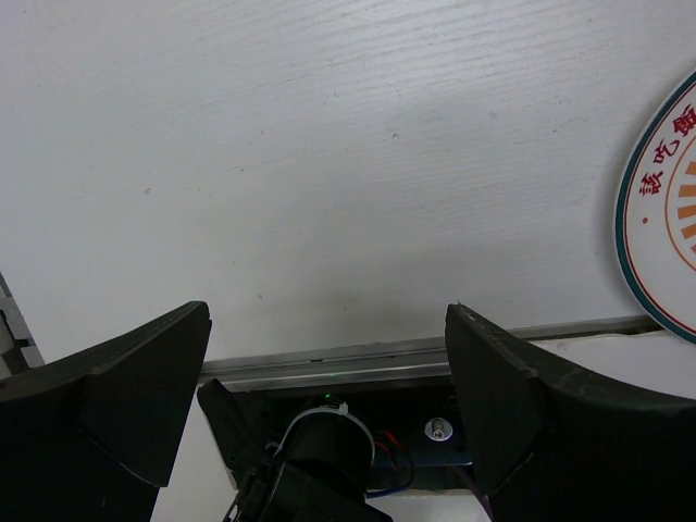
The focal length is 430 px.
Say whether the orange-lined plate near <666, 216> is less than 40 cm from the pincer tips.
yes

